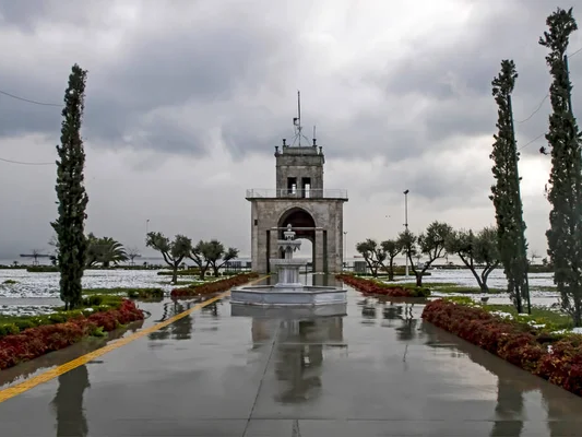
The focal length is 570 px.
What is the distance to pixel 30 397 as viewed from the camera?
23.2 feet

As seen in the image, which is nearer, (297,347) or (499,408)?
(499,408)

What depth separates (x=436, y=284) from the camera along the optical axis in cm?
3834

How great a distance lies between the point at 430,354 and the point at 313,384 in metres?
3.35

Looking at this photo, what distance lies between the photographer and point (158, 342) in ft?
38.2

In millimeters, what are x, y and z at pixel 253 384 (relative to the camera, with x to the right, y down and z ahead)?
(-497, 2219, 7670)

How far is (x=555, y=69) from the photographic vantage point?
13099 millimetres

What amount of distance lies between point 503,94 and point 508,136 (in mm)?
1298

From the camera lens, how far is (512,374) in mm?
8562

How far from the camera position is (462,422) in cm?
594

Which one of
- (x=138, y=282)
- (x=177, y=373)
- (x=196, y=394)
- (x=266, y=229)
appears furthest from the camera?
(x=266, y=229)

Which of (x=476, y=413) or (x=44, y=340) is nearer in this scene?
(x=476, y=413)

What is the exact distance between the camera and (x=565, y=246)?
1254 centimetres

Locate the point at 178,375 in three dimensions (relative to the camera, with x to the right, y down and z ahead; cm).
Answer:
(-163, 227, 831)

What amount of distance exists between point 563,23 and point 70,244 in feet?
49.2

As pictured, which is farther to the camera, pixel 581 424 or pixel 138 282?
pixel 138 282

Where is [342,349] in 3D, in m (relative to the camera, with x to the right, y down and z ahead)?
(0.96, 2.45, 10.69)

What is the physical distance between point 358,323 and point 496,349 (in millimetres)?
4817

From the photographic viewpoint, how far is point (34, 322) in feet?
37.6

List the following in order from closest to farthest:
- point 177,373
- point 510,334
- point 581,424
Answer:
point 581,424 → point 177,373 → point 510,334

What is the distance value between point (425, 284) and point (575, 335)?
95.7ft

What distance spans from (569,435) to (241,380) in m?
4.14

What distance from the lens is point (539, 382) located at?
793 cm
